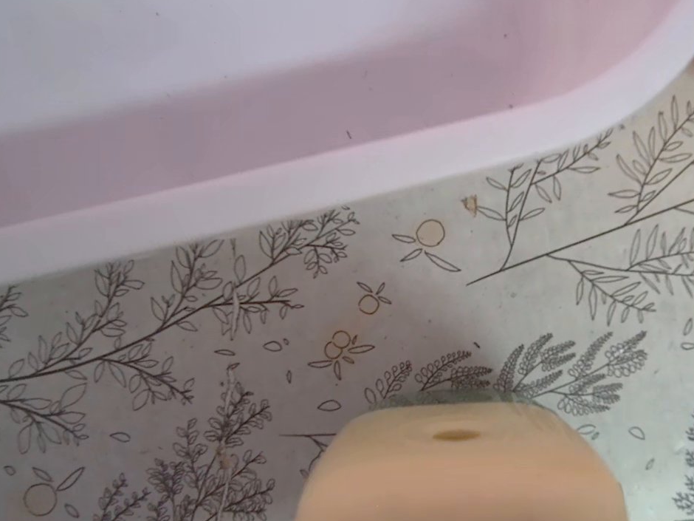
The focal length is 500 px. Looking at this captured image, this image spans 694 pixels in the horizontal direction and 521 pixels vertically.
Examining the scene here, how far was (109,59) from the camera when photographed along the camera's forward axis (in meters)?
0.169

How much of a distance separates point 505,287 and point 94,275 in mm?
121

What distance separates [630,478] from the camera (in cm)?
13.0

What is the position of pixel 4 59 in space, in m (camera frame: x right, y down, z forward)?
(-0.096, -0.054, 0.175)

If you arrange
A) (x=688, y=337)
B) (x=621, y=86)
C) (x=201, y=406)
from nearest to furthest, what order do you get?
(x=621, y=86) < (x=688, y=337) < (x=201, y=406)

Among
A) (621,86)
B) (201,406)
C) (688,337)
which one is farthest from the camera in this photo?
(201,406)

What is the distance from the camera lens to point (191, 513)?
0.155 meters

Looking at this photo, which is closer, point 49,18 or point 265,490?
point 265,490

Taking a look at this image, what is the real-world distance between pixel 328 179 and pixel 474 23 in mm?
97

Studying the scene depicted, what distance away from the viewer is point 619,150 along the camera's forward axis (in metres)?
0.139

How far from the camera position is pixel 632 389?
0.132 metres

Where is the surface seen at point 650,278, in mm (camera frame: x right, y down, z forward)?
(92, 5, 134)

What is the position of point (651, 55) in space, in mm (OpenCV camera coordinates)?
(51, -33, 76)

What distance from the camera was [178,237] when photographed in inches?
3.40

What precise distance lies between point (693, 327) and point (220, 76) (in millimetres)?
159

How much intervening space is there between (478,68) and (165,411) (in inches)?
5.24

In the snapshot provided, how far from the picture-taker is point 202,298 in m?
0.160

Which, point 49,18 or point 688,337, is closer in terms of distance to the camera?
point 688,337

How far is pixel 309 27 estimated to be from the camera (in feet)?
0.521

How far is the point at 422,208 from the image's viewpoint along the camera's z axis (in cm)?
14.9

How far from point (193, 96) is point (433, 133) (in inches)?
4.14

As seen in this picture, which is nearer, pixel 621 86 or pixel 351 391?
pixel 621 86

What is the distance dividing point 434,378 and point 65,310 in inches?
4.32
